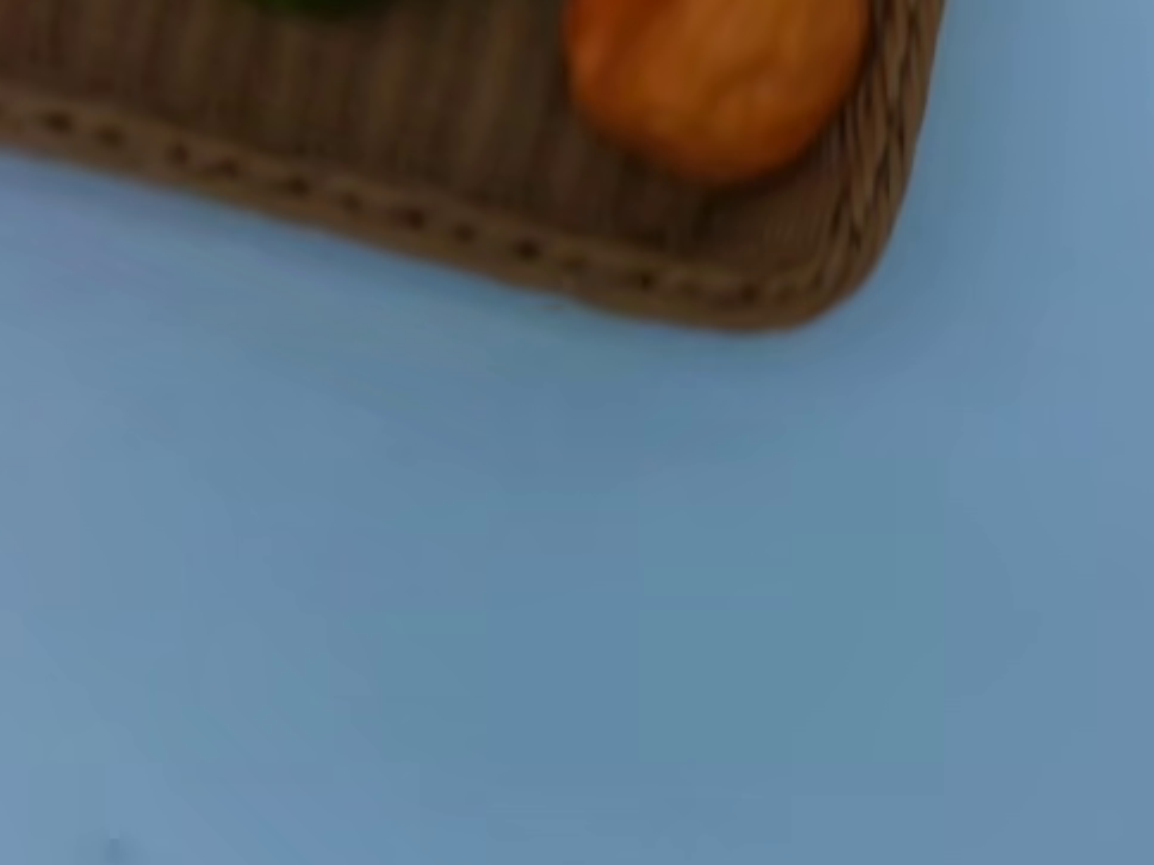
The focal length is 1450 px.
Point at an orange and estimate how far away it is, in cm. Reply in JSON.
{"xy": [721, 89], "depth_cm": 33.0}
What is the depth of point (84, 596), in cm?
36.3
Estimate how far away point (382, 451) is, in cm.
37.9
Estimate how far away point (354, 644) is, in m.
0.372
